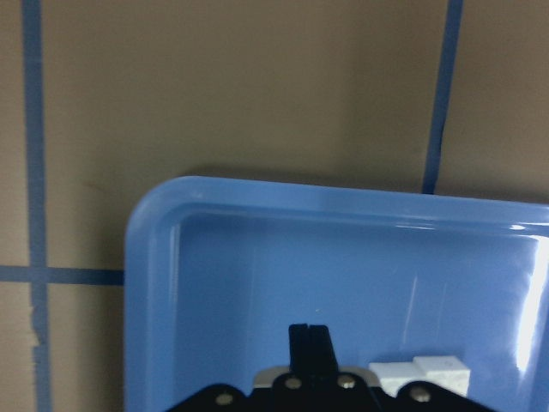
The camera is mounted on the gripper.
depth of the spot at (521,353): 305 millimetres
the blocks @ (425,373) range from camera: 274 millimetres
